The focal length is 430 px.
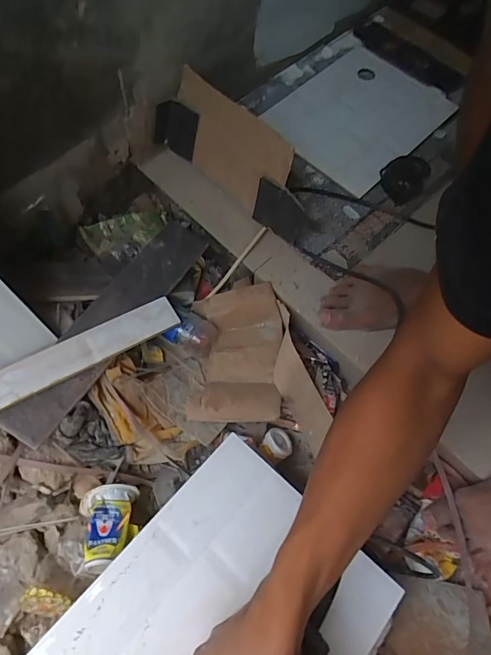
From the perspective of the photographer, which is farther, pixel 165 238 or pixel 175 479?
pixel 165 238

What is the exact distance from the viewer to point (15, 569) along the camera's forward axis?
1.669 feet

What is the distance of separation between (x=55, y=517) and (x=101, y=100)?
0.563 meters

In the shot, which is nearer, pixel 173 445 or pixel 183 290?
pixel 173 445

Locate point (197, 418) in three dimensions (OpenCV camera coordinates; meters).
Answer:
(-0.066, 0.125, 0.587)

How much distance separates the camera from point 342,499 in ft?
1.151

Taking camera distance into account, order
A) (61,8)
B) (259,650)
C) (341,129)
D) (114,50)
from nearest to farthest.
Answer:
(259,650), (61,8), (114,50), (341,129)

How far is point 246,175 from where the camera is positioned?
691 millimetres

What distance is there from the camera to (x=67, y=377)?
56.3 cm

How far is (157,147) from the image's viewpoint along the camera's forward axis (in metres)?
0.731

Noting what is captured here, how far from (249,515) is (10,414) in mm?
320

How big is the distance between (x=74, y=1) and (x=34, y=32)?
2.18 inches

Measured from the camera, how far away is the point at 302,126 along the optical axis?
79.6 cm

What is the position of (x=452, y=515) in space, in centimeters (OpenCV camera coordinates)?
(26.7, 24.2, 55.0)

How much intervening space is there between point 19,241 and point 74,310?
5.20 inches

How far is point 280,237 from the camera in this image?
69.1 cm

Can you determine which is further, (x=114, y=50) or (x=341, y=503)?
(x=114, y=50)

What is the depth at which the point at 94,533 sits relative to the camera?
1.668ft

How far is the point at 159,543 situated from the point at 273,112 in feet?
2.469

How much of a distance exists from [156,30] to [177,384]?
1.661ft

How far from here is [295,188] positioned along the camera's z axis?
0.735m

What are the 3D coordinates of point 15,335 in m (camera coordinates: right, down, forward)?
(-0.294, 0.010, 0.546)

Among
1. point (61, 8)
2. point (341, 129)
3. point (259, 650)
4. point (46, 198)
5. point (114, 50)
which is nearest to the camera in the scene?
point (259, 650)
